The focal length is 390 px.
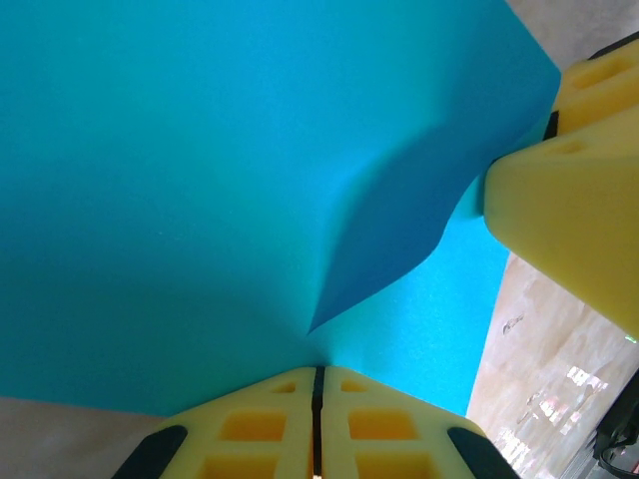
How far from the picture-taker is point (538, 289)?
15.2cm

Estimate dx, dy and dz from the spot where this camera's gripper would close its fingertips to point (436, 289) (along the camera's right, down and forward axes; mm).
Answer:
(32, -22, 9)

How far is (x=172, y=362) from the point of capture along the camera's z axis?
2.69 inches

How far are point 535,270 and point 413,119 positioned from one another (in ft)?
0.312

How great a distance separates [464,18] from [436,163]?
30 mm

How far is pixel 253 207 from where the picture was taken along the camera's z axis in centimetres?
6.8

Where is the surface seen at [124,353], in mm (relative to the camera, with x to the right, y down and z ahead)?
(-30, 18, 63)

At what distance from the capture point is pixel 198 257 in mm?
65

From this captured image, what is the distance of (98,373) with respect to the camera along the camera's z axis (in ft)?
0.202

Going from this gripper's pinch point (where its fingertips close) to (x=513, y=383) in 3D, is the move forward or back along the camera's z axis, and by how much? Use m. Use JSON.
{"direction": "forward", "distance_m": 0.076}

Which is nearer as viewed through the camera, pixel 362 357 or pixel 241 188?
pixel 241 188

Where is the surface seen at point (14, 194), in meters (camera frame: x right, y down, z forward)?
(-0.037, -0.006, 0.049)

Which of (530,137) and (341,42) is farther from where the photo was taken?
(530,137)

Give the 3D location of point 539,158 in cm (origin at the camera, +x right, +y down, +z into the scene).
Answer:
(4.0, -1.5, 6.8)

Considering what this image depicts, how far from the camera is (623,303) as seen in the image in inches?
2.27

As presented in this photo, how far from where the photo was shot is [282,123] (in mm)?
66

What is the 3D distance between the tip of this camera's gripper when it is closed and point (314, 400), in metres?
0.019

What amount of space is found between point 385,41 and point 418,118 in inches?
0.69

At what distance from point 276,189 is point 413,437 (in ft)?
0.156

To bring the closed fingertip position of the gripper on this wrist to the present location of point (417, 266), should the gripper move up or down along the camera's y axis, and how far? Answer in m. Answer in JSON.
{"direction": "up", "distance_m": 0.028}

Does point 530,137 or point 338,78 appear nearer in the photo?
point 338,78

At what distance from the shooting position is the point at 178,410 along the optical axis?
72 millimetres

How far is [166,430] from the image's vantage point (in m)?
0.062

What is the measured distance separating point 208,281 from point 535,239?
59 mm
